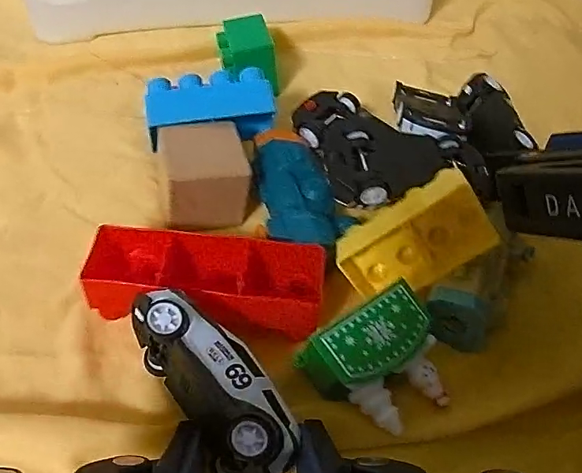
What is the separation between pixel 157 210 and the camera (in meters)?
0.22

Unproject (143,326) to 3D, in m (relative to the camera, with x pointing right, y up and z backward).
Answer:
(-0.038, -0.023, -0.145)

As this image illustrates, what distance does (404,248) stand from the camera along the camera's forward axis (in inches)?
7.22

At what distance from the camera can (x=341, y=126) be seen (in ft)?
0.79

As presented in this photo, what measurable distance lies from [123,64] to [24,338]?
0.16 metres

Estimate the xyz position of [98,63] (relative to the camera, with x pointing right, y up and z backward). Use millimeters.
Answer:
(-99, 93, -287)

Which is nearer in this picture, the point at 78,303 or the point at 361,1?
the point at 78,303

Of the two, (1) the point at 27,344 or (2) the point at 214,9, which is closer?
(1) the point at 27,344

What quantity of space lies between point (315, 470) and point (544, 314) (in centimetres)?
12.3

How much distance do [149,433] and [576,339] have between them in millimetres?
145

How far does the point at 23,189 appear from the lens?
22.8cm

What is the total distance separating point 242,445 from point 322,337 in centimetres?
4.2

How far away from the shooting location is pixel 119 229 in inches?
7.02

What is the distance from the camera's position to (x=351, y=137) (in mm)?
209

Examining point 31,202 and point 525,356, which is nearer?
point 525,356

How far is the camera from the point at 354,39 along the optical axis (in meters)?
0.31

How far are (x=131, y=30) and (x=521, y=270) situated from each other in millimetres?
248

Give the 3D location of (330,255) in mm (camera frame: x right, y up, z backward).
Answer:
(13, -6, -197)

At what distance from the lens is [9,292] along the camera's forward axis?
0.19 meters

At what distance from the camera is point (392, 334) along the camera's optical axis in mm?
164

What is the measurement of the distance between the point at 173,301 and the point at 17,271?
0.289ft

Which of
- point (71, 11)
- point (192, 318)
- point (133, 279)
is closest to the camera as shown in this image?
point (192, 318)

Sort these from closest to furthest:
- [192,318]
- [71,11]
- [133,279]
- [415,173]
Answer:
1. [192,318]
2. [133,279]
3. [415,173]
4. [71,11]
